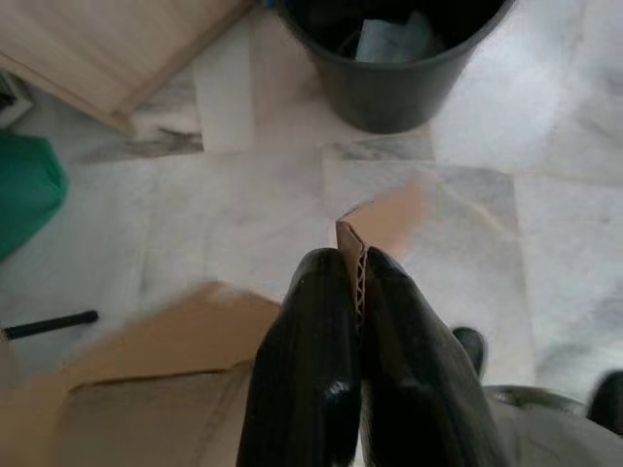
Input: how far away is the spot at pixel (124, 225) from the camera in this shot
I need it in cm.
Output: 81.3cm.
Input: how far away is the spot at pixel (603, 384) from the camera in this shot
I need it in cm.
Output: 59.4cm.
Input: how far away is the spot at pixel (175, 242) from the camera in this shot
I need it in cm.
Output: 77.0cm.
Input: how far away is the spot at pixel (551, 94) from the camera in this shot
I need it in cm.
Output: 67.3cm.
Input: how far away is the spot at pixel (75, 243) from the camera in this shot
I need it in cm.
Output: 84.2cm.
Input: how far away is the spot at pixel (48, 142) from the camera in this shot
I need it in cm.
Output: 86.8cm.
